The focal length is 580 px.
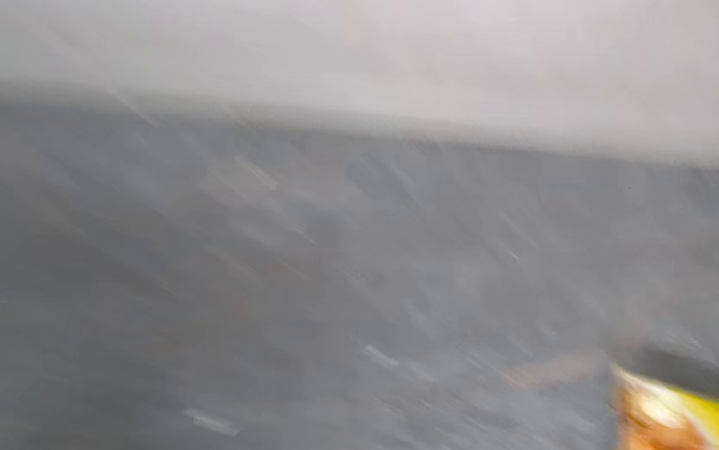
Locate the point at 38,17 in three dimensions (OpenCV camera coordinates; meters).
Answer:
(-0.220, -0.133, 0.491)

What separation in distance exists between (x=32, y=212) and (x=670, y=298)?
17.26 inches

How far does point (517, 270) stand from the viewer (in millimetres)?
373

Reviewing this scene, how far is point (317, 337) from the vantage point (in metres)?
0.376

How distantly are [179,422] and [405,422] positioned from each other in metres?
0.136

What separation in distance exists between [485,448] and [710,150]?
0.264 metres

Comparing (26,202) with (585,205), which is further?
(26,202)

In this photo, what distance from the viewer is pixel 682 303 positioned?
0.341m

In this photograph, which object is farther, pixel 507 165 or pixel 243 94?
pixel 243 94

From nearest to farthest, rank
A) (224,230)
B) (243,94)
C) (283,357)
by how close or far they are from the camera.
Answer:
(283,357) → (224,230) → (243,94)

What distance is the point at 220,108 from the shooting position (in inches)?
18.76

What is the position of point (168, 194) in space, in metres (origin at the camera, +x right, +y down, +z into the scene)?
(-0.128, -0.016, 0.446)

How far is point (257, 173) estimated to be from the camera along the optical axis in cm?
44.3

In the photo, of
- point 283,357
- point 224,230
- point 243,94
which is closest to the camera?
point 283,357

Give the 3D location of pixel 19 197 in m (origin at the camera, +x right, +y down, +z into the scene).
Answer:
(-0.229, -0.013, 0.464)

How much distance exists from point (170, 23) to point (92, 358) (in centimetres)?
22.4

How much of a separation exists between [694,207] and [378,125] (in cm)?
23.5

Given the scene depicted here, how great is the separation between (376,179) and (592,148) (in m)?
0.159

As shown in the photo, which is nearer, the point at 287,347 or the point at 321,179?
the point at 287,347

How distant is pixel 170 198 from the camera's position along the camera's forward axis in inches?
17.50

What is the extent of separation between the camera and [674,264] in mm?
356

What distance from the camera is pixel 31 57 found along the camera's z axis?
0.522 meters

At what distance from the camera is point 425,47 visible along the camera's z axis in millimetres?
420
